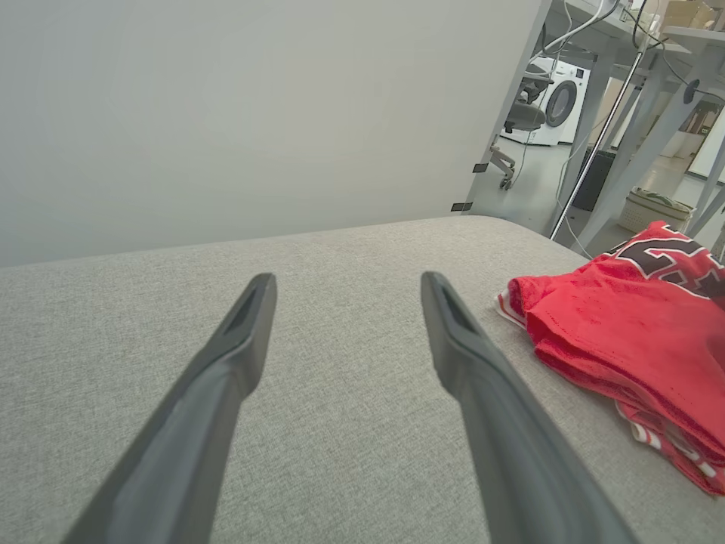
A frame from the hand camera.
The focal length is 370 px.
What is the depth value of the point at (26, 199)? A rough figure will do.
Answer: 43 cm, roughly.
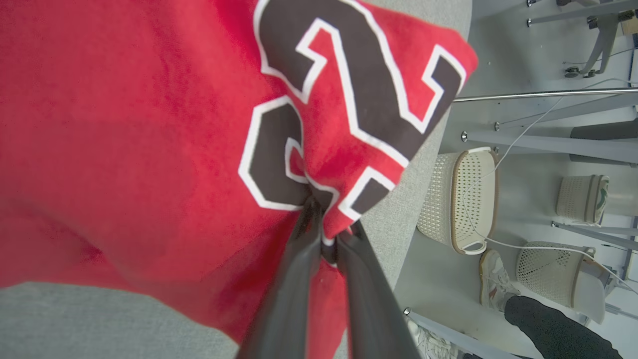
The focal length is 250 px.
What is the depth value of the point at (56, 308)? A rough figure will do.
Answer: 11 cm, roughly.
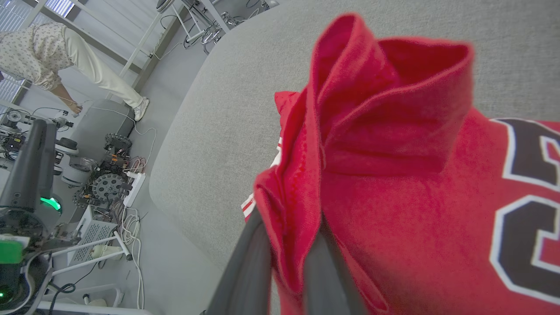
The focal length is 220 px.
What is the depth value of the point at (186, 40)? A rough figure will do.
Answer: 226 cm, roughly.
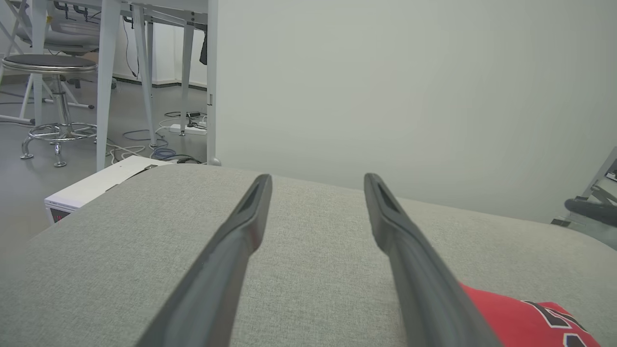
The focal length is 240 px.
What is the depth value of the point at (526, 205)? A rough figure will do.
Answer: 72 cm, roughly.
